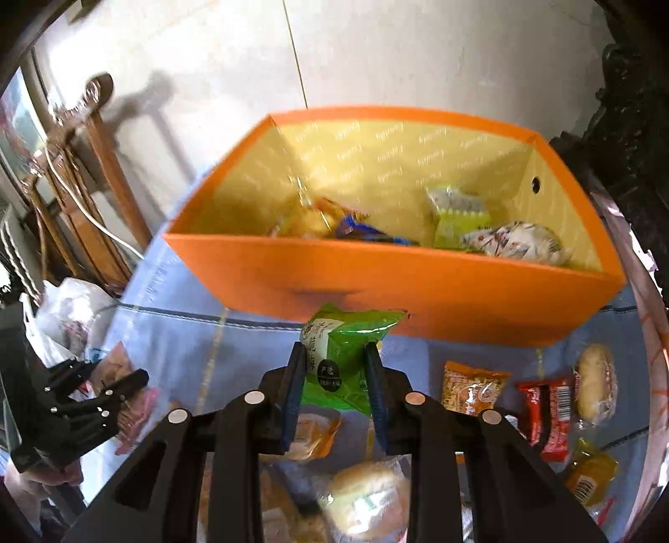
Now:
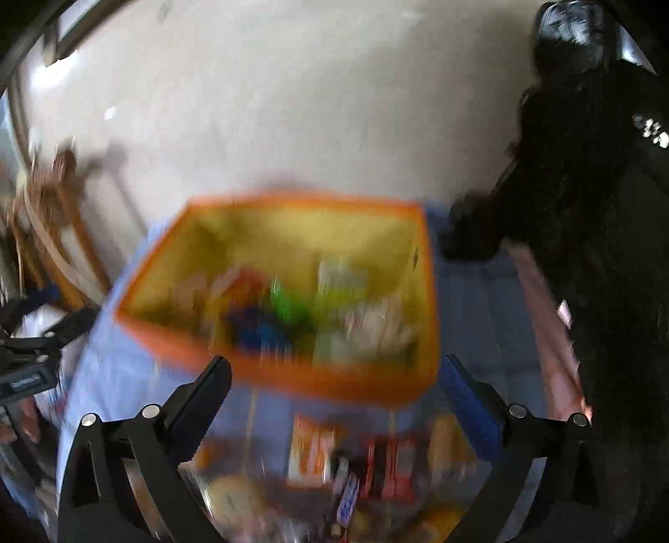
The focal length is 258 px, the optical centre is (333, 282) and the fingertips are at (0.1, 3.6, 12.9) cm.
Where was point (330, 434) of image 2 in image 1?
[490, 378]
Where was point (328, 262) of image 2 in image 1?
[436, 189]
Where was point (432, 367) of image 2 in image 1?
[608, 272]
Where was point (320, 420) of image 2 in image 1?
[473, 365]
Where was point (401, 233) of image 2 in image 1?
[516, 159]
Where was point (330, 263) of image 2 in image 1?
[438, 189]
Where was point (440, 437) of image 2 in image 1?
[593, 373]
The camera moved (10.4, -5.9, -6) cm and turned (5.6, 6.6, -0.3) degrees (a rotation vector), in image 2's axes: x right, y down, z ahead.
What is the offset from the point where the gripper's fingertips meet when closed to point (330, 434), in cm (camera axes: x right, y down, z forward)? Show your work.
In image 1: (490, 378)
Lens distortion: too large to triangulate
Estimated depth ≈ 22.4 cm
Right of the camera ≈ -0.3 cm
Down from the camera ≈ 15.1 cm
Offset = (right, down, depth) - fingertips = (-0.3, 15.1, 22.4) - (0.1, 3.6, 12.9) = (-0.4, 11.5, 9.5) cm
Between the fingers? no
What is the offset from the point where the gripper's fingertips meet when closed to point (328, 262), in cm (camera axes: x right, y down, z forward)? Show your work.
In image 1: (436, 189)
Lens distortion: too large to triangulate
Estimated depth ≈ 37.0 cm
Right of the camera = (x - centre x) × depth / focal length = (328 - 333) × 37.0 / 258 = -0.7 cm
Down from the camera = (y - centre y) × depth / focal length = (262 - 282) × 37.0 / 258 = -2.9 cm
Offset = (right, down, depth) - fingertips = (-0.7, -2.9, 37.0) - (0.1, 3.6, 12.9) = (-0.8, -6.5, 24.1) cm
Between the fingers? no
